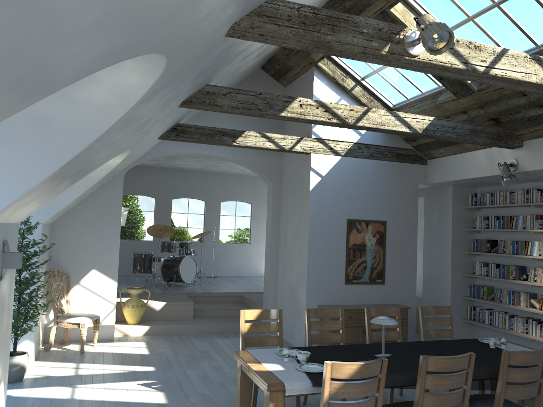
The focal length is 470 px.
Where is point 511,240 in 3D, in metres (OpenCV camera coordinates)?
(3.84, 0.60, 7.52)

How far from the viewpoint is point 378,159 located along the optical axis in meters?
7.84

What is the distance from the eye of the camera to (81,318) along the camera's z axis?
672cm

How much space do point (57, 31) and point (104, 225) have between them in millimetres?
6647

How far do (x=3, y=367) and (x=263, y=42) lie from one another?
3488mm

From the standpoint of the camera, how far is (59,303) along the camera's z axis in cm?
725

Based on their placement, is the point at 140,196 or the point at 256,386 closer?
the point at 256,386

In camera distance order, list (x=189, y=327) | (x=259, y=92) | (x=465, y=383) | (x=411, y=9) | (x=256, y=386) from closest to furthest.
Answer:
1. (x=465, y=383)
2. (x=256, y=386)
3. (x=259, y=92)
4. (x=411, y=9)
5. (x=189, y=327)

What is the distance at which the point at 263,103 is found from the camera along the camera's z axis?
5.07 meters

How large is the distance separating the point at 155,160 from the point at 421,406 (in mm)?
9340

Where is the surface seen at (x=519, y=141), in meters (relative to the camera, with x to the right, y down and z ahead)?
(3.31, -0.83, 6.29)

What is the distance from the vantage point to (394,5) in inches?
214

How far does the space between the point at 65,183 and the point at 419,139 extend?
561 cm

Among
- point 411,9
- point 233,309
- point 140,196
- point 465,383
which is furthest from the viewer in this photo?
point 140,196

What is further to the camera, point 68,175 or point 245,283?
point 245,283

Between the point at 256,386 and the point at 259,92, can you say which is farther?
the point at 259,92

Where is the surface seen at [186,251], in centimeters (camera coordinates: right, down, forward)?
(-201, 115, 1111)

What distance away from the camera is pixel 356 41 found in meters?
3.21

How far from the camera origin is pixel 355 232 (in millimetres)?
7605

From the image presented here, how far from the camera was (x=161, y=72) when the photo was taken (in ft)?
9.03

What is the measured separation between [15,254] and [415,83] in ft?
18.8

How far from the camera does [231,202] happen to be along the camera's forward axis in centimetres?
1369

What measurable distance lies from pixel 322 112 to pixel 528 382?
333cm
